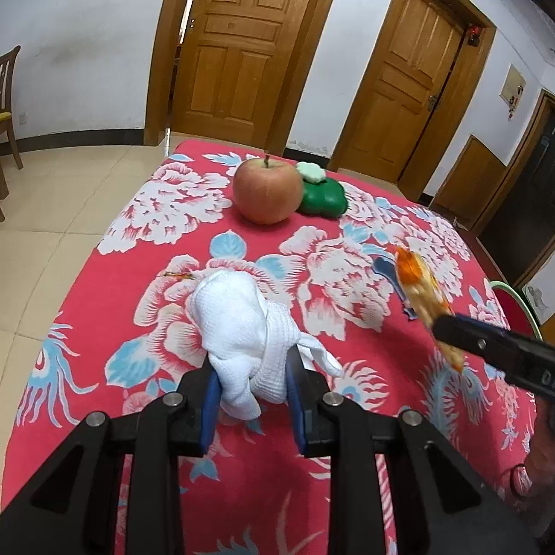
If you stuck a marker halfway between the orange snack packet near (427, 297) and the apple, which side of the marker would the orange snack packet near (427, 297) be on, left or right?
right
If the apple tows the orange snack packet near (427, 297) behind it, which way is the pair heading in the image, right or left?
left
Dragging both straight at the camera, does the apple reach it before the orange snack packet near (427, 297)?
no
